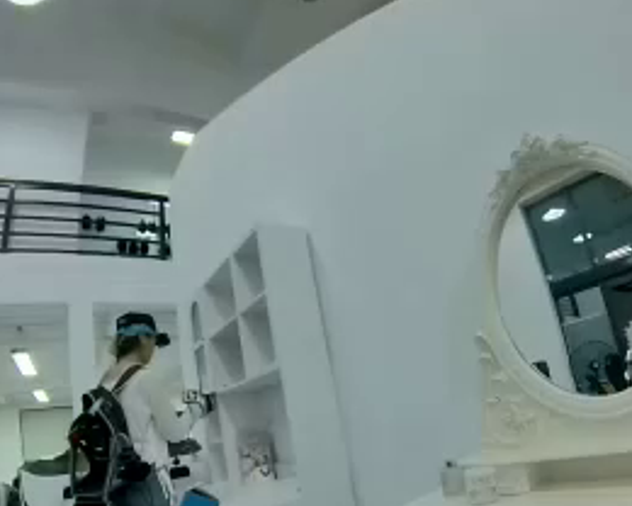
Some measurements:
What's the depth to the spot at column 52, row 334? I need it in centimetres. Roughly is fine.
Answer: About 360cm.
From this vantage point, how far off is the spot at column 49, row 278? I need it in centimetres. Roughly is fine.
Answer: About 297cm.
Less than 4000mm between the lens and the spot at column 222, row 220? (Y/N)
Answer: Y.
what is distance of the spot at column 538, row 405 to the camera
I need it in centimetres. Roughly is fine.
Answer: About 75cm.
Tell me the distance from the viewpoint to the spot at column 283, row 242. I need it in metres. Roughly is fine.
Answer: About 1.61m.
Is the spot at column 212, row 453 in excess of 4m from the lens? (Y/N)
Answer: N.
